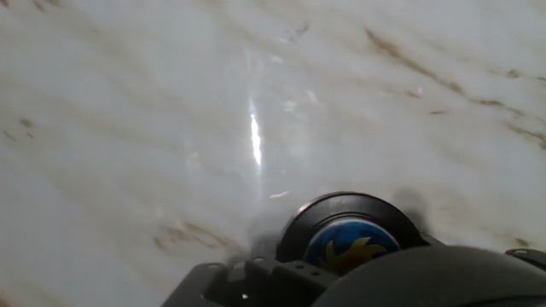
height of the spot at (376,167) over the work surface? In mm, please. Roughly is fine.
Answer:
Its height is 0 mm.
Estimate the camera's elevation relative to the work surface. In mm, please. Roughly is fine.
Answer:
The camera is at 318 mm.
